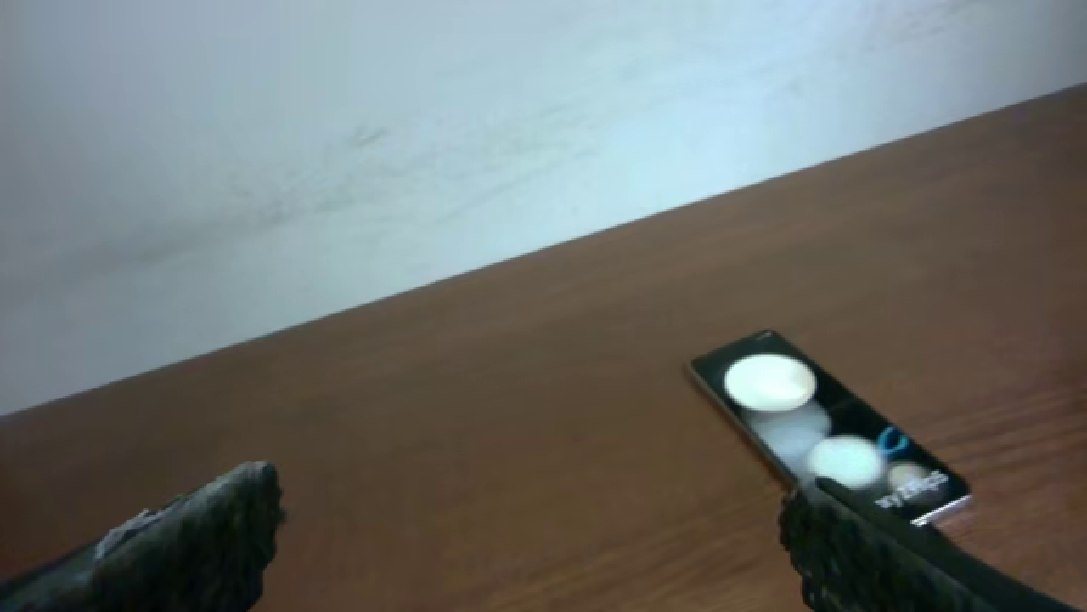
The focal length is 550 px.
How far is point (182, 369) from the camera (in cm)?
60.0
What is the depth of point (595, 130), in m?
0.58
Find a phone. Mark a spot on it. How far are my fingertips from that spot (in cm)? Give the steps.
Where the fingertips would meet: pixel (539, 502), depth ≈ 9.5 cm
Phone: pixel (821, 434), depth ≈ 32.4 cm
Forward = object depth − fingertip depth = 32.4 − 9.5 = 22.9 cm
Right of the fingertips ≈ 16.4 cm
Down from the fingertips ≈ 4.1 cm
Distance = √(forward² + right² + down²) = √(22.9² + 16.4² + 4.1²) = 28.5 cm
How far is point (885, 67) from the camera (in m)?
0.61
